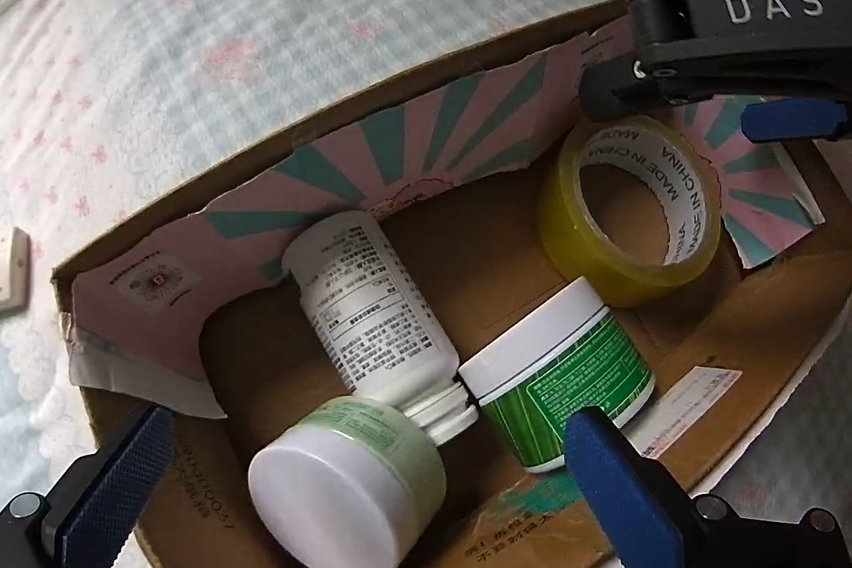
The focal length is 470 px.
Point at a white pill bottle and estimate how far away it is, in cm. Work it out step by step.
Position in the image: (371, 313)
Edge pixels: (314, 225), (444, 441)
Size in pixels = sqrt((444 - 314)**2 + (441 - 225)**2) = 252 px
Actual size ~ 10.5 cm
Distance = focal length * actual size / size in pixels = 470 * 10.5 / 252 = 19.6 cm
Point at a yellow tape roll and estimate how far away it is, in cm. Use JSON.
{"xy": [628, 207], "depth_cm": 23.4}
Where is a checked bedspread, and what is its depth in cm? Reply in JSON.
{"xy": [220, 3], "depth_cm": 30.9}
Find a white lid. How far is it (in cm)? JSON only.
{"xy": [348, 494], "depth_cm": 14.7}
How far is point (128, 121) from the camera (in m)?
0.281
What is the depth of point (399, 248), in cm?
23.4
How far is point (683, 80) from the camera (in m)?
0.085
